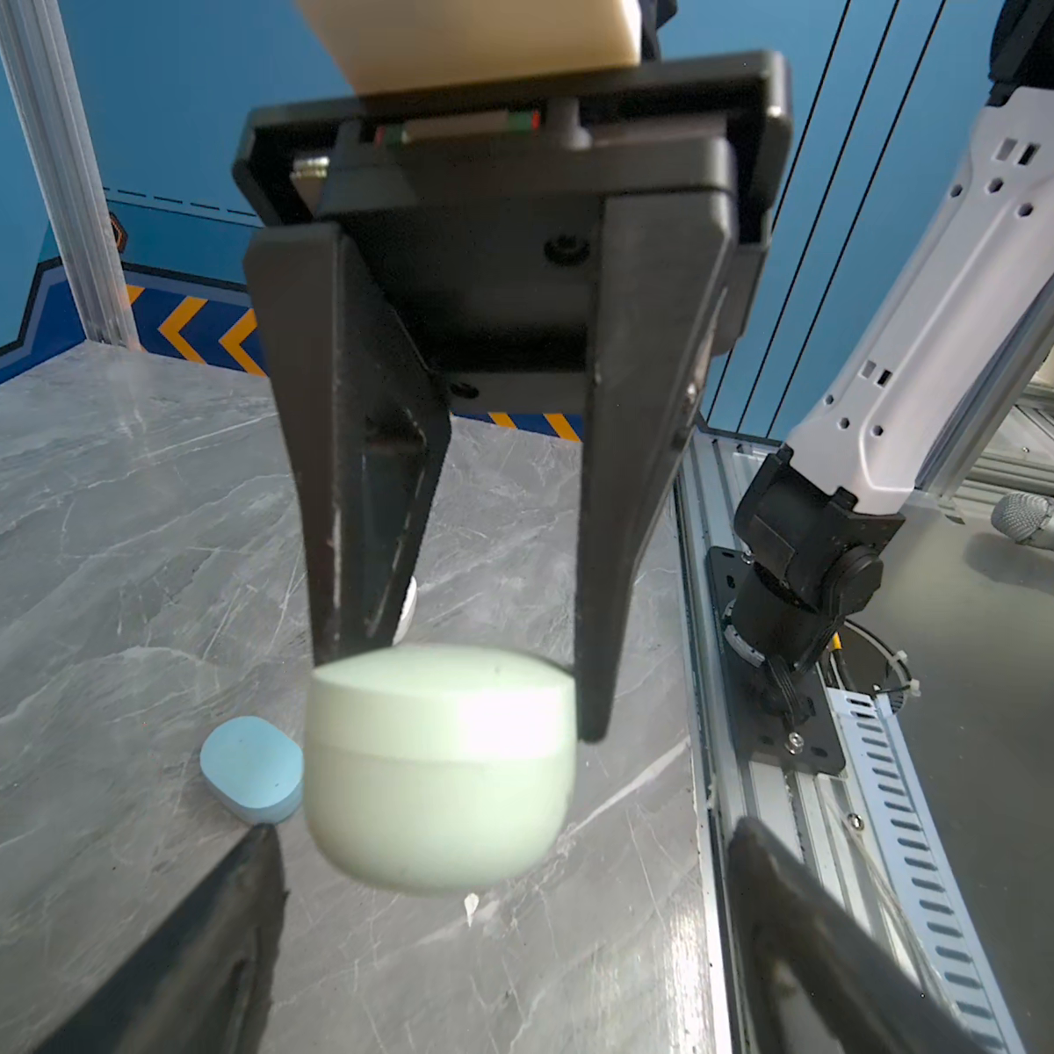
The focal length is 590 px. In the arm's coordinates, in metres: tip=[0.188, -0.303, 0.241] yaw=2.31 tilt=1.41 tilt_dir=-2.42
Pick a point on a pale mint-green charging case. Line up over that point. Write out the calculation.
Pale mint-green charging case: at (439, 776)
Spot straight below the gripper: (501, 857)
Offset right in the picture ≈ -0.010 m
Offset up in the picture ≈ -0.005 m, ignoring height (the point only appears above the landing spot because of the viewpoint)
Picture right, in the arm's axes = (cos(yaw), sin(yaw)) = (cos(2.31), sin(2.31)) = (-0.674, 0.739)
Picture up, in the arm's axes = (-sin(yaw), cos(yaw)) = (-0.739, -0.674)
Move = offset right × picture right + offset up × picture up = -0.010 × (-0.674, 0.739) + (-0.005) × (-0.739, -0.674) = (0.010, -0.004) m
Goal = tip + move = (0.188, -0.303) + (0.010, -0.004) = (0.198, -0.307) m
Distance to move = √(0.010² + (-0.004)²) = 0.011 m
Already lined up (within 0.02 m)? 0.011 < 0.02, so yes
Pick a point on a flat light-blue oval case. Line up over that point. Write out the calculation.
Flat light-blue oval case: at (249, 770)
Spot straight below the gripper: (501, 857)
Offset right in the picture ≈ -0.110 m
Offset up in the picture ≈ 0.134 m
Picture right, in the arm's axes = (cos(yaw), sin(yaw)) = (cos(2.31), sin(2.31)) = (-0.674, 0.739)
Picture up, in the arm's axes = (-sin(yaw), cos(yaw)) = (-0.739, -0.674)
Move = offset right × picture right + offset up × picture up = -0.110 × (-0.674, 0.739) + 0.134 × (-0.739, -0.674) = (-0.025, -0.172) m
Goal = tip + move = (0.188, -0.303) + (-0.025, -0.172) = (0.163, -0.475) m
Distance to move = √((-0.025)² + (-0.172)²) = 0.174 m
Already lined up (within 0.02 m)? 0.174 ≥ 0.02, so no
